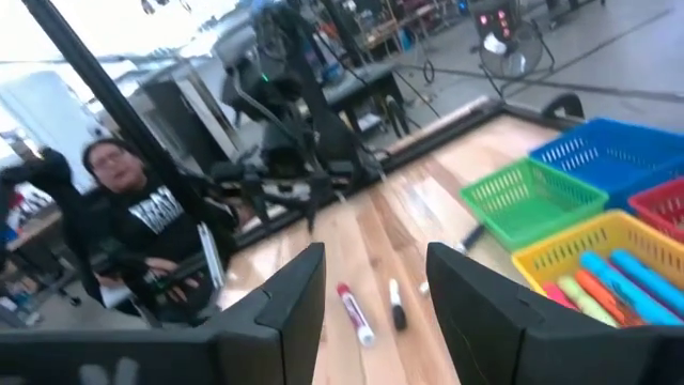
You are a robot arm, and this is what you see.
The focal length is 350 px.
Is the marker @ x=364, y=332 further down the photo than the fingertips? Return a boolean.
true
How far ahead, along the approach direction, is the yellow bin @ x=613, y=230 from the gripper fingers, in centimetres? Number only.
21.0
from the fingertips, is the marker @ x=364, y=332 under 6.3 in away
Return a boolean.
false
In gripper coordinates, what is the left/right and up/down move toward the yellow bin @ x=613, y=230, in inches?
10.1 to the right / 3.8 down
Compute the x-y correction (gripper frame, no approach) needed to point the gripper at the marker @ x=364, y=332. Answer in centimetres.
1.6 to the right / 24.8 down
